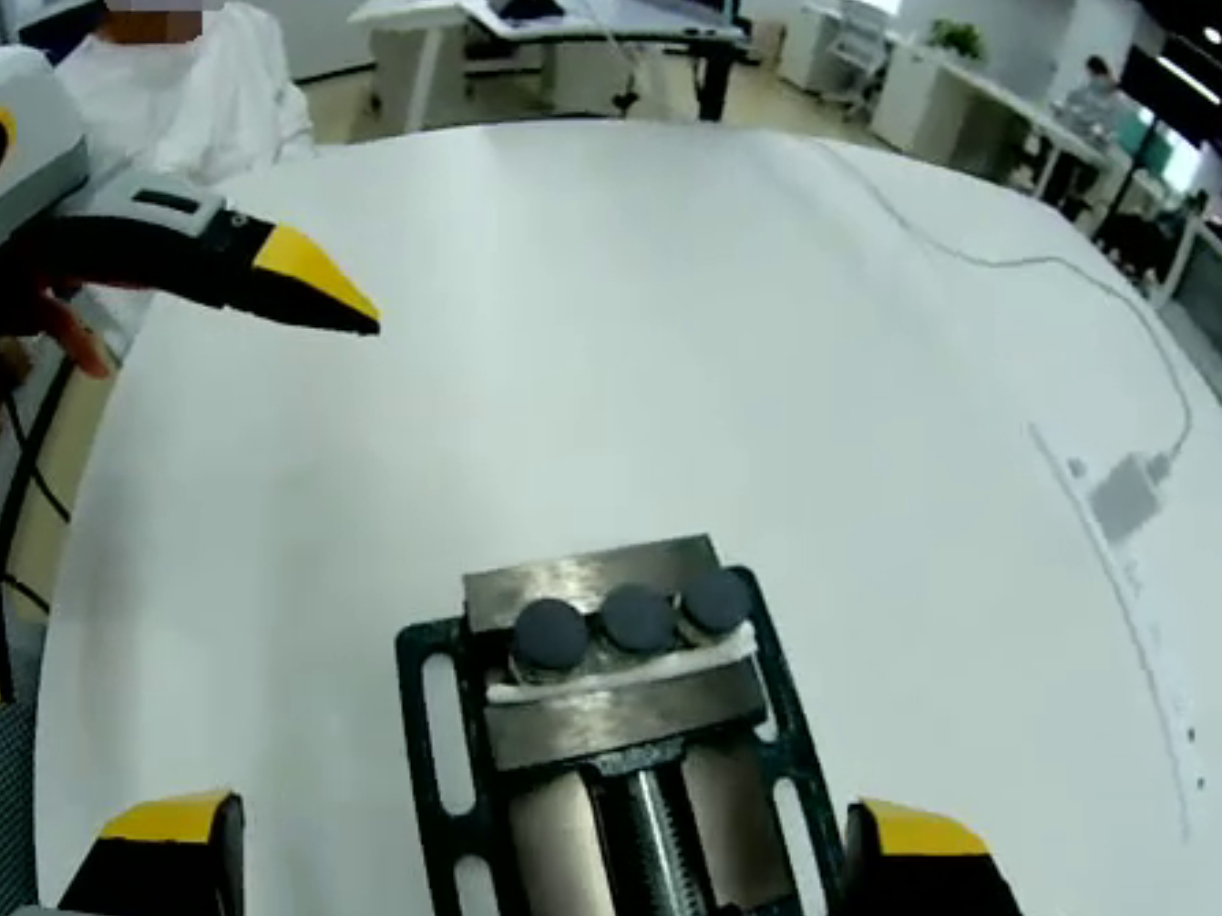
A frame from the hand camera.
Question: Locate a dark rubber stopper and estimate the distance from the camera (inches). Format: JSON
Answer: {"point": [550, 635], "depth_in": 5.5}

